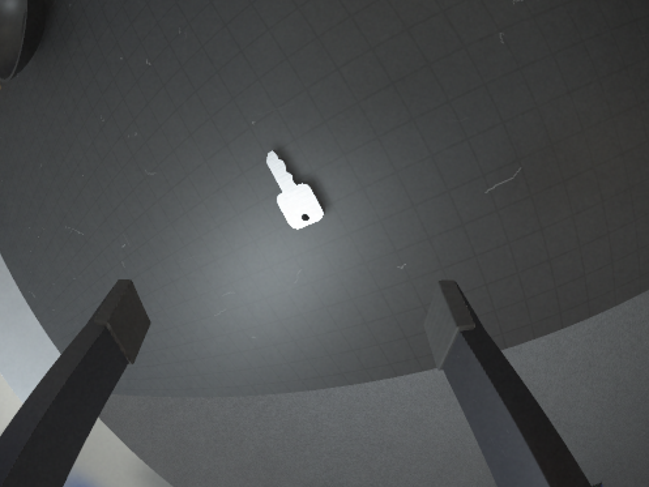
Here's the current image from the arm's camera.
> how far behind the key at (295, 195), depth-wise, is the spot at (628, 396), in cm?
69.6 cm
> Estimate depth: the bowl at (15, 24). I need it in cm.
14.7 cm
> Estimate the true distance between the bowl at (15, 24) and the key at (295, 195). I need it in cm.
31.1 cm
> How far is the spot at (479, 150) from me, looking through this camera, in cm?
11.6 cm
